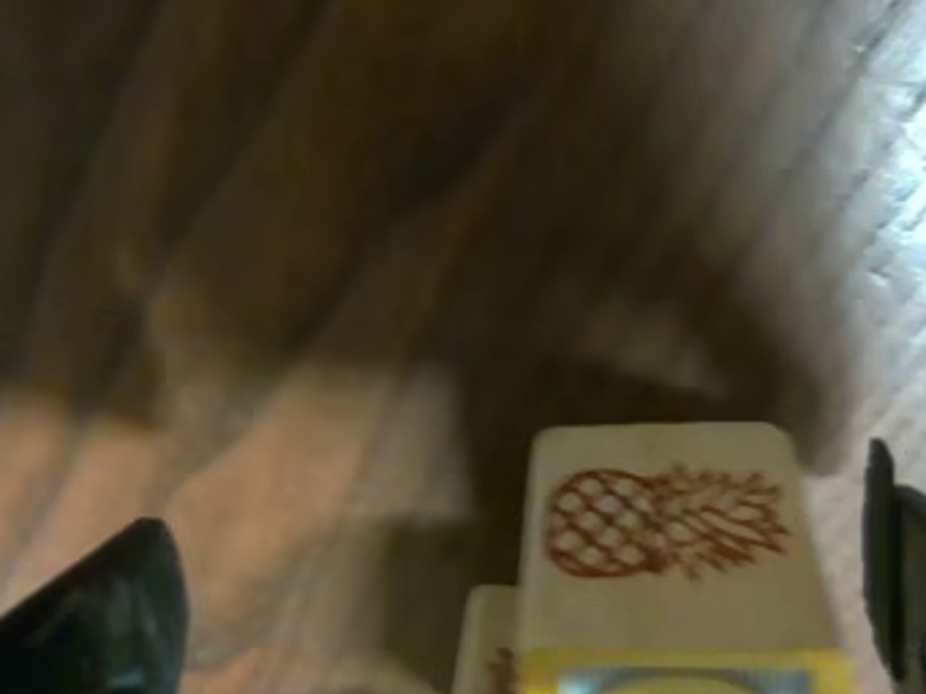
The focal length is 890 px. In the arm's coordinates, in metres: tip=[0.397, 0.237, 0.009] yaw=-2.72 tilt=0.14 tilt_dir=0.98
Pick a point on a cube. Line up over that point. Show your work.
Cube: pixel (682, 651)
Where the gripper would land: (521, 477)
Error right in the picture ≈ 0.017 m
Error up in the picture ≈ 0.009 m (measured in the arm's xy plane; from this camera angle, the point appears below the landing spot)
Picture right, in the arm's axes = (cos(yaw), sin(yaw)) = (cos(-2.72), sin(-2.72)) = (-0.912, -0.409)
Picture up, in the arm's axes = (-sin(yaw), cos(yaw)) = (0.409, -0.912)
Move = error right × picture right + error up × picture up = 0.017 × (-0.912, -0.409) + 0.009 × (0.409, -0.912) = (-0.012, -0.015) m
New position = tip + move = (0.397, 0.237) + (-0.012, -0.015) = (0.385, 0.222) m
Distance to move = √((-0.012)² + (-0.015)²) = 0.019 m
Lined up before the move (within 0.02 m)? 0.019 < 0.02, so yes
